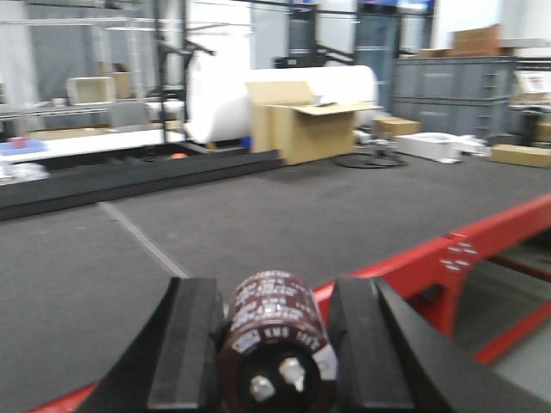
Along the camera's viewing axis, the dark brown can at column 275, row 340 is 10 cm out.
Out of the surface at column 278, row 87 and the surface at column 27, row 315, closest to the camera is the surface at column 27, row 315.
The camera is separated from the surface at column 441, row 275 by 94 cm.
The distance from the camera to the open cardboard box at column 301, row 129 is 164 cm.
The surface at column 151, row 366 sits 8 cm from the camera.
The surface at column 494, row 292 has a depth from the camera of 198 cm.
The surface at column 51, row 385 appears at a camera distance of 61 cm.
